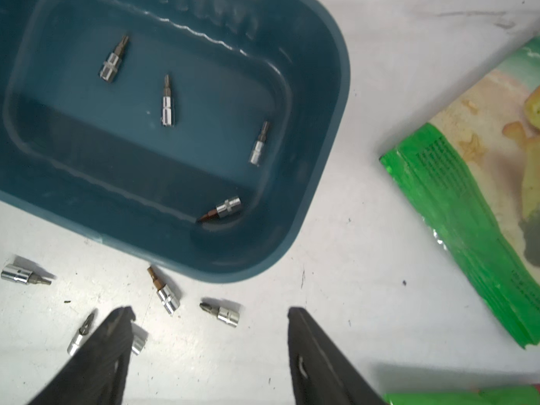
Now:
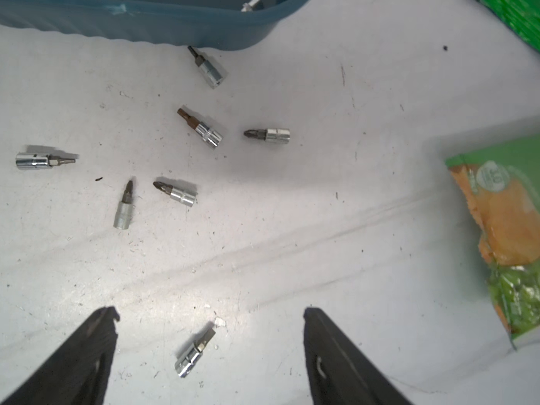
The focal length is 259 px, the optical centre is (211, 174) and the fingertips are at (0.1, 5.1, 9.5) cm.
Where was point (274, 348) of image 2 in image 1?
out of view
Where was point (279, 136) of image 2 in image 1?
[229, 319]
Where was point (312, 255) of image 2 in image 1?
out of view
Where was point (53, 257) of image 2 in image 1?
[12, 353]
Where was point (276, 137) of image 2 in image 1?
[226, 319]
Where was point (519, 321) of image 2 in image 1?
out of view
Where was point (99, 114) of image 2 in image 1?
[82, 248]
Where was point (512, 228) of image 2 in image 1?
out of view
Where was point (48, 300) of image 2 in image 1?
out of view
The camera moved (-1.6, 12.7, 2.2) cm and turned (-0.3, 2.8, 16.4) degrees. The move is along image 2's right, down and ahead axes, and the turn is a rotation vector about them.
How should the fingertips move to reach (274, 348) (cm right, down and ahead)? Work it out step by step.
In image 1: out of view, so can't triangulate
Depth by eye ≈ 20.2 cm
Right of the camera ≈ 4.9 cm
Down from the camera ≈ 12.6 cm
From the fingertips = (right, down, depth) − fingertips = (4.9, 12.6, 20.2) − (0.1, 5.1, 9.5) = (4.8, 7.5, 10.7) cm
Between the fingers? no
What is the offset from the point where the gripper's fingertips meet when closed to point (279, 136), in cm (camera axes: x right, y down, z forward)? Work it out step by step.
In image 1: (229, 319)
Lens distortion: small, but non-square pixels can throw off triangulation
Depth by eye ≈ 19.0 cm
Right of the camera ≈ 5.0 cm
Down from the camera ≈ -2.6 cm
From the fingertips = (right, down, depth) − fingertips = (5.0, -2.6, 19.0) − (0.1, 5.1, 9.5) = (4.9, -7.7, 9.5) cm
Between the fingers? no
